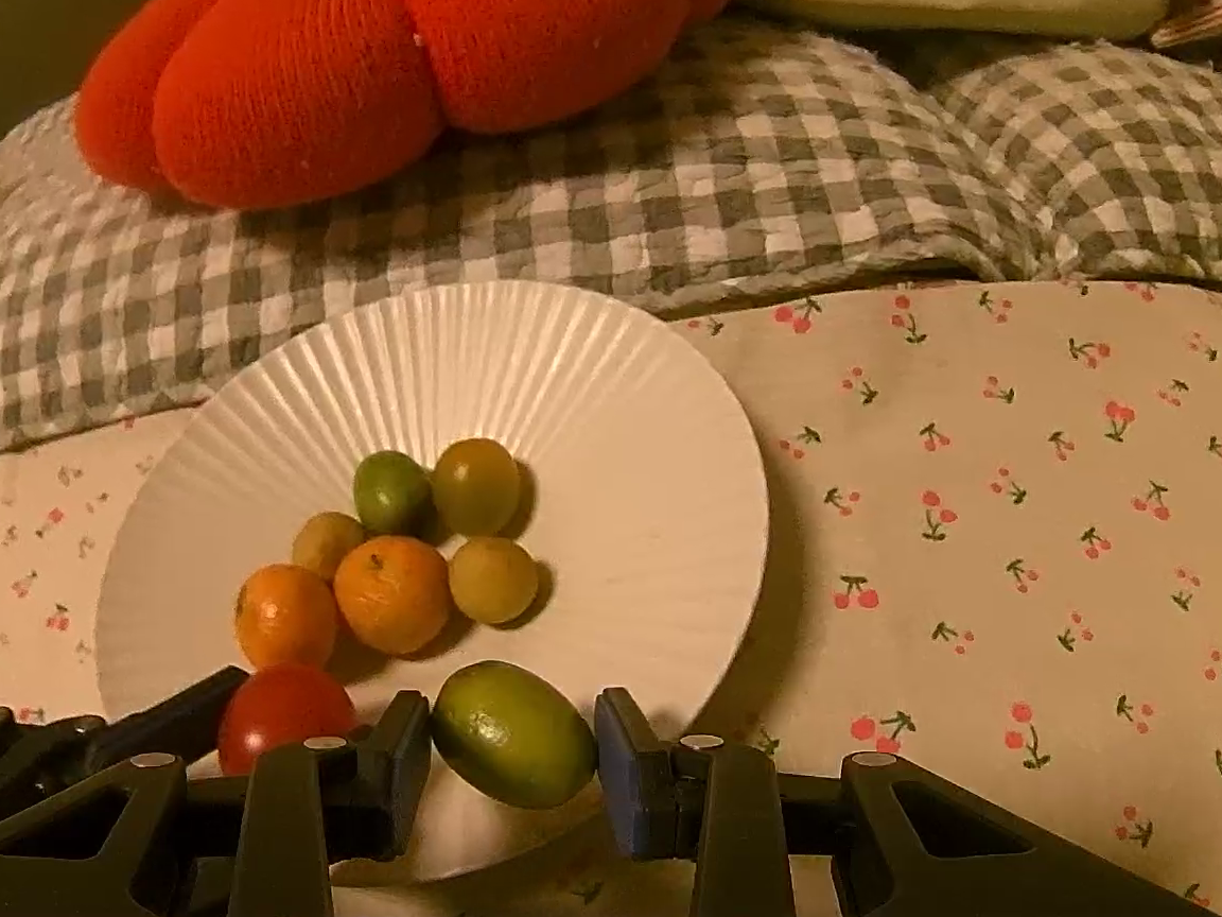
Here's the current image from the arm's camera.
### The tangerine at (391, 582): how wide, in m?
About 0.033m, judging by the image.

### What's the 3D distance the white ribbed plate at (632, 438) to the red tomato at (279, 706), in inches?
I get 5.3in.

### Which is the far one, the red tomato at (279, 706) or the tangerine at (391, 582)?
the tangerine

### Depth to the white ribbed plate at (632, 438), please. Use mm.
Around 246mm.

